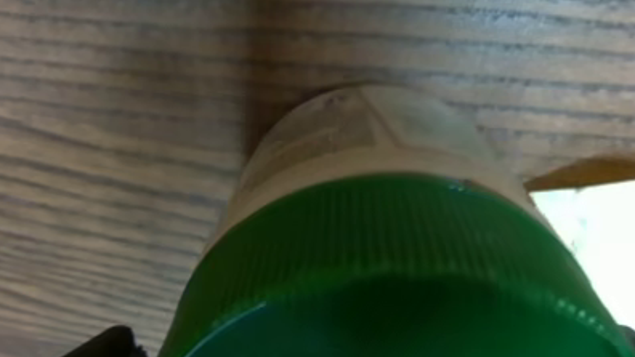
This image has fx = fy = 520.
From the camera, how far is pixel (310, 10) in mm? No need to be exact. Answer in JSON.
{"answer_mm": 122}
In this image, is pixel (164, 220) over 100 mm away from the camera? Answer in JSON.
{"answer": true}
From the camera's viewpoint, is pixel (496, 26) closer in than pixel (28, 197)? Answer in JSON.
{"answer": true}
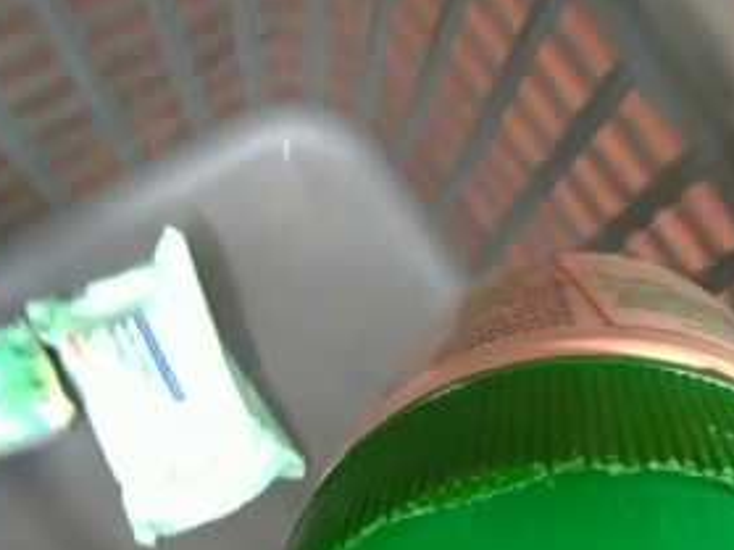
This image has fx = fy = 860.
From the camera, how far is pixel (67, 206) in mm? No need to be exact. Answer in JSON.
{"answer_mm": 447}
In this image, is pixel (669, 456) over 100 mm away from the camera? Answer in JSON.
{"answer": false}
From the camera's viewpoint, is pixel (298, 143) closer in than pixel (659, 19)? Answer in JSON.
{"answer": false}
